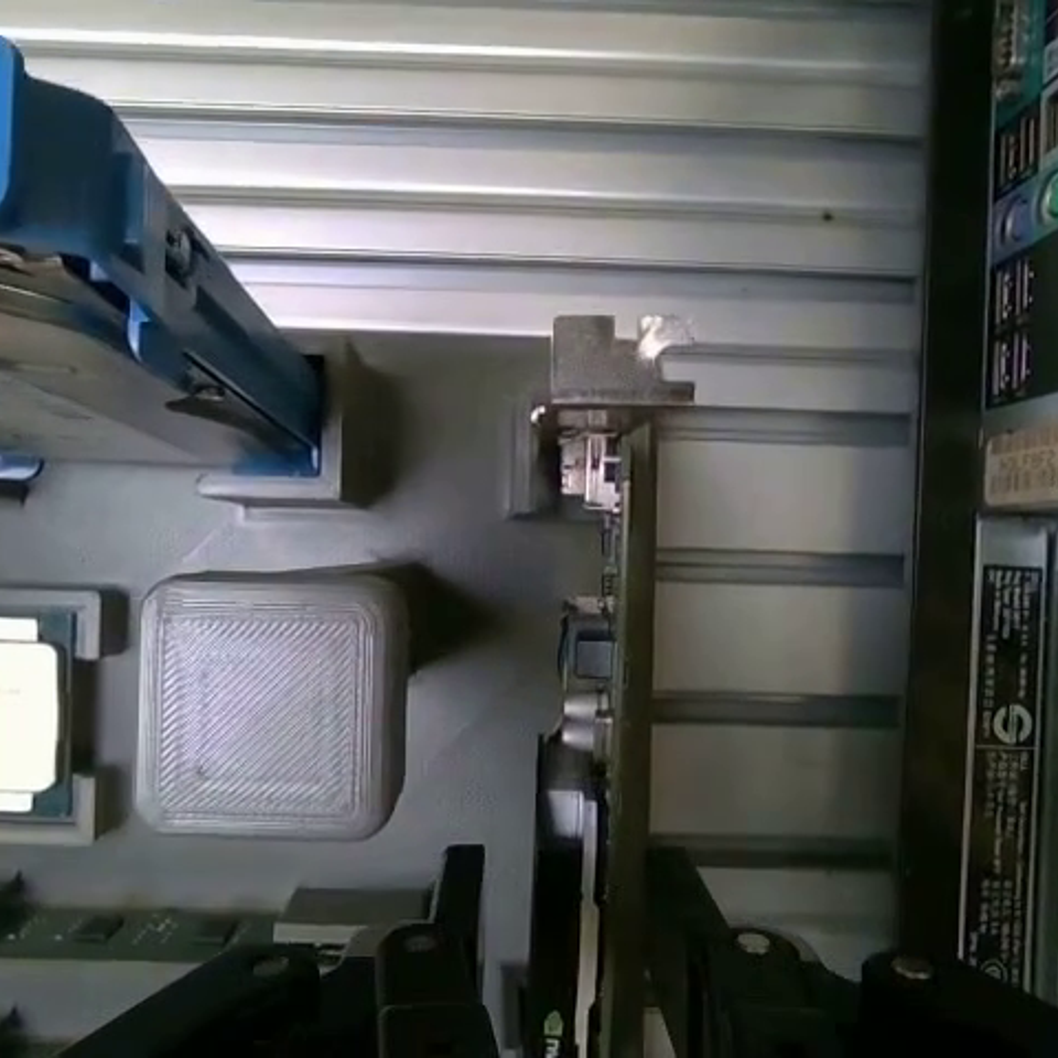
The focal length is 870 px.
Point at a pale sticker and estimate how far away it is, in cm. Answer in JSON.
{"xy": [1037, 463], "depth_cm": 19.8}
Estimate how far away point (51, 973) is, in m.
0.202
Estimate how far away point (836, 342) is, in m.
0.241
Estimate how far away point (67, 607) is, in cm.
22.1
